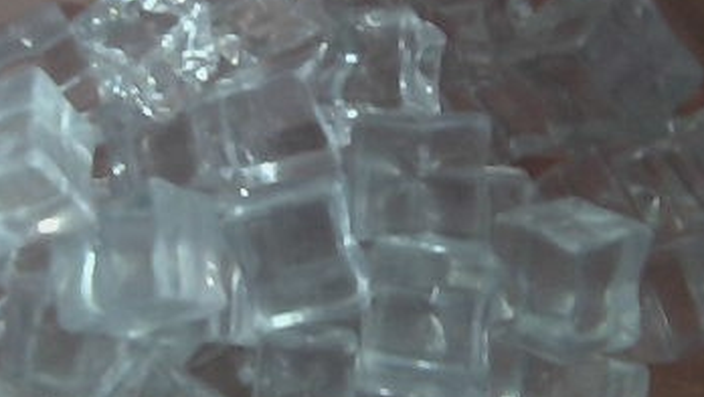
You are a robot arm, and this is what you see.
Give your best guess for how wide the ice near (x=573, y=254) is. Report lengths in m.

0.023m

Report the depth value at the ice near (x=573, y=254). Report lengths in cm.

16.6cm

